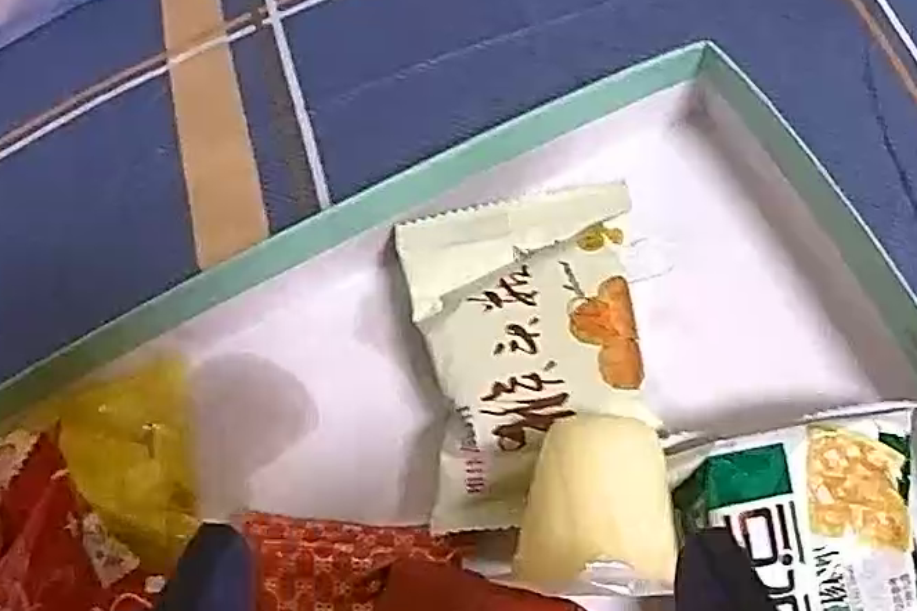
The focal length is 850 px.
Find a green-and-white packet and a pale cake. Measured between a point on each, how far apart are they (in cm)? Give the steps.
Green-and-white packet: pixel (830, 517), depth ≈ 17.0 cm
Pale cake: pixel (602, 496), depth ≈ 17.1 cm
Difference across the image ≈ 5.3 cm
Depth difference = 17.1 - 17.0 = 0.1 cm
Straight-line distance = √(difference across the image² + depth difference²) = √(5.3² + 0.1²) = 5.3 cm
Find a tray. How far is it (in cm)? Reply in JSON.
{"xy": [849, 235], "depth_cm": 20.1}
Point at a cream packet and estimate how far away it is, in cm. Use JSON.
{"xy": [540, 324], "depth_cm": 21.3}
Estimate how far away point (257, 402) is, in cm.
24.0
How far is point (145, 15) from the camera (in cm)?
32.6
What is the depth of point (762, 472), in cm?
17.6
